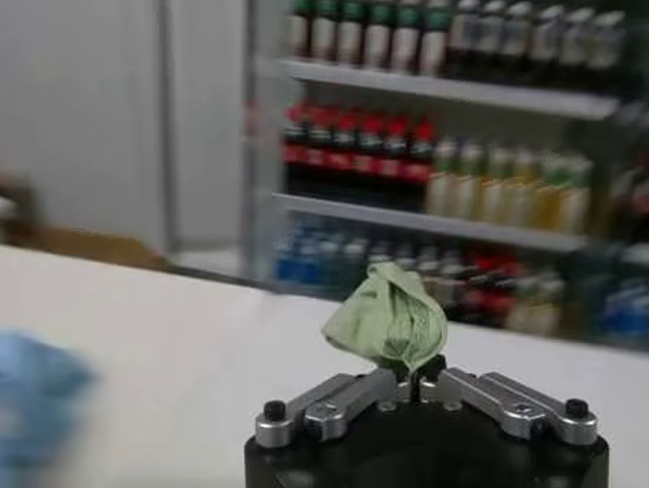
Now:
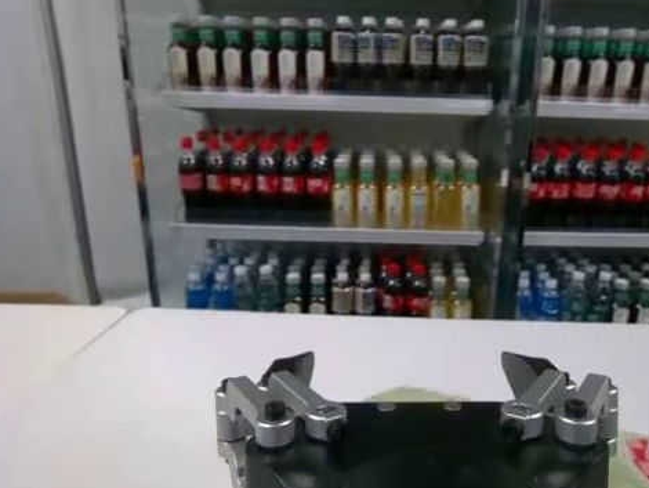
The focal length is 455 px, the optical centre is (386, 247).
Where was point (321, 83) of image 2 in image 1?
[435, 67]
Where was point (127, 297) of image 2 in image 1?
[209, 251]
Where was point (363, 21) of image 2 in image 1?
[491, 4]
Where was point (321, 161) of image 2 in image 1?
[423, 147]
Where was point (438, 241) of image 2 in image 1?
[531, 242]
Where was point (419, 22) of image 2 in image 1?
[551, 10]
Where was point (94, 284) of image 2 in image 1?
[174, 235]
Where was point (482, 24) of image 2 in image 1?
[622, 17]
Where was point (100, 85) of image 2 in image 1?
[201, 42]
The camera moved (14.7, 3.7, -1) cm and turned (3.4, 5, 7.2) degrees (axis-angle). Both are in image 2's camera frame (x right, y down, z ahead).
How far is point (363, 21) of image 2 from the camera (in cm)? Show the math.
Same point in image 1: (491, 4)
Lens distortion: small
Without the rotation = (491, 4) rotated by (-3.4, -5, -7.2) degrees = (419, 32)
Parallax in x = 419 - 363 = 56 px
Pixels from centre = 419 - 386 = 33 px
Depth = (focal length * move right - pixels from centre * move ahead) / parallax = (455 * 14.7 - 33 * (-1)) / 56 = (6688.5 - (-33)) / 56 = 6721.5 / 56 = 120.0 cm
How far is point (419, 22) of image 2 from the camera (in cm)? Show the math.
Same point in image 1: (551, 10)
Lens distortion: small
Without the rotation = (551, 10) rotated by (-3.4, -5, -7.2) degrees = (476, 33)
Parallax in x = 476 - 419 = 57 px
Pixels from centre = 476 - 386 = 90 px
Depth = (focal length * move right - pixels from centre * move ahead) / parallax = (455 * 14.7 - 90 * (-1)) / 57 = (6688.5 - (-90)) / 57 = 6778.5 / 57 = 118.9 cm
